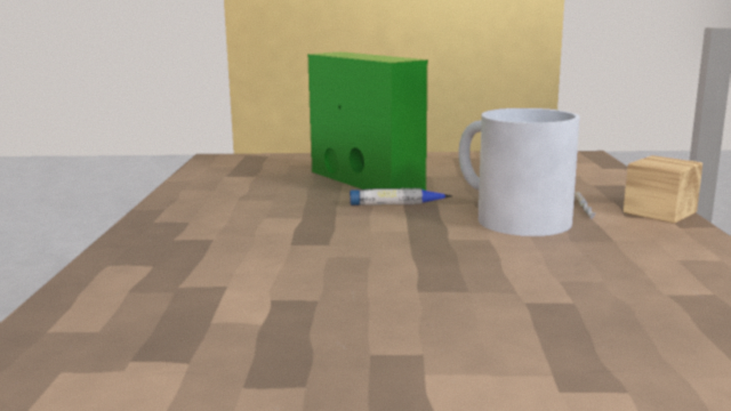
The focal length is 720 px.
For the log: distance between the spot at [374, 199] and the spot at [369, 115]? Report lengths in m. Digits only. 0.084
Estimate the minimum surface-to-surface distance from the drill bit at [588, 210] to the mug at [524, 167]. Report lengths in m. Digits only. 0.018
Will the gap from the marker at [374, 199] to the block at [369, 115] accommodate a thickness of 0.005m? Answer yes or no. yes
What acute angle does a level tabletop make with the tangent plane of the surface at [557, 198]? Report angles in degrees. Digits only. 90
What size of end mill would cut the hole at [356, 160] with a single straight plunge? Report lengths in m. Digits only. 0.026
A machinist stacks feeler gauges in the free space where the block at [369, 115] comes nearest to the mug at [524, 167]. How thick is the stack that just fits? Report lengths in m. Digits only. 0.046
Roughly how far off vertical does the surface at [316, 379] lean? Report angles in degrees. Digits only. 90
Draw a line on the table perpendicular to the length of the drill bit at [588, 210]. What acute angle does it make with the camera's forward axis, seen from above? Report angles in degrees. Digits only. 85
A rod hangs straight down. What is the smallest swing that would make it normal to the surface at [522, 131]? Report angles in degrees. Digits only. 90
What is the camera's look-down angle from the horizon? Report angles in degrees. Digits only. 16
